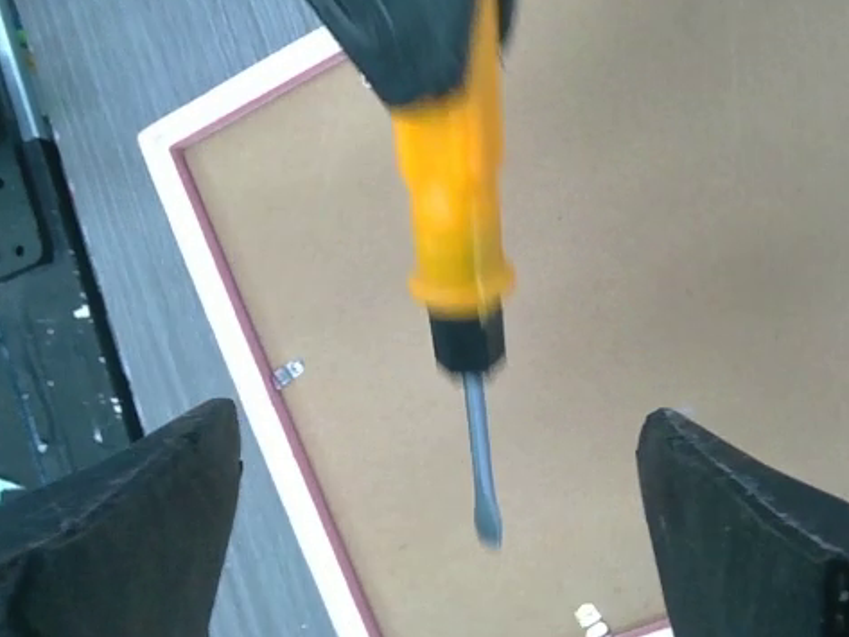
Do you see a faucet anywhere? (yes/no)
no
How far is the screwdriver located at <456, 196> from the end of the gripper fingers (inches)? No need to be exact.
The fingertips are 2 in from the screwdriver located at <456, 196>.
